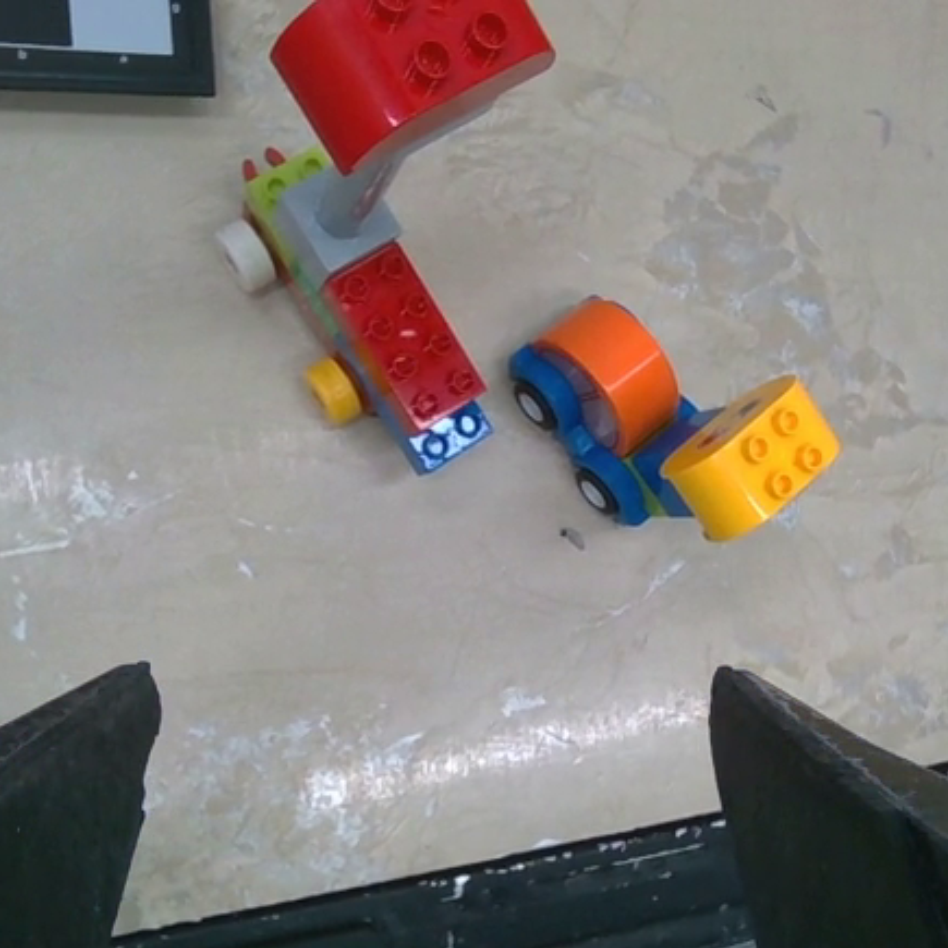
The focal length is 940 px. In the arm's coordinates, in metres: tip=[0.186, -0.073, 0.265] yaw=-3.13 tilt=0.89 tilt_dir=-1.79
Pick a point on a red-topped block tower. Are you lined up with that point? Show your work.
Red-topped block tower: at (395, 66)
Going straight down, the gripper lands at: (293, 598)
Gap right in the picture ≈ 0.003 m
Gap up in the picture ≈ 0.127 m
Picture right, in the arm's axes = (cos(yaw), sin(yaw)) = (cos(-3.13), sin(-3.13)) = (-1.000, -0.012)
Picture up, in the arm's axes = (-sin(yaw), cos(yaw)) = (0.012, -1.000)
Move = gap right × picture right + gap up × picture up = 0.003 × (-1.000, -0.012) + 0.127 × (0.012, -1.000) = (-0.001, -0.127) m
New position = tip + move = (0.186, -0.073) + (-0.001, -0.127) = (0.185, -0.200) m
Length of the move = √((-0.001)² + (-0.127)²) = 0.127 m
Lined up (within 0.02 m)? 0.127 ≥ 0.02, so no
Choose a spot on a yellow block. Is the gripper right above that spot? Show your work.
Yellow block: at (759, 452)
Going straight down, the gripper lands at: (293, 598)
Gap right in the picture ≈ 0.150 m
Gap up in the picture ≈ 0.056 m
Picture right, in the arm's axes = (cos(yaw), sin(yaw)) = (cos(-3.13), sin(-3.13)) = (-1.000, -0.012)
Picture up, in the arm's axes = (-sin(yaw), cos(yaw)) = (0.012, -1.000)
Move = gap right × picture right + gap up × picture up = 0.150 × (-1.000, -0.012) + 0.056 × (0.012, -1.000) = (-0.149, -0.058) m
New position = tip + move = (0.186, -0.073) + (-0.149, -0.058) = (0.037, -0.131) m
Length of the move = √((-0.149)² + (-0.058)²) = 0.160 m
Lined up (within 0.02 m)? 0.160 ≥ 0.02, so no
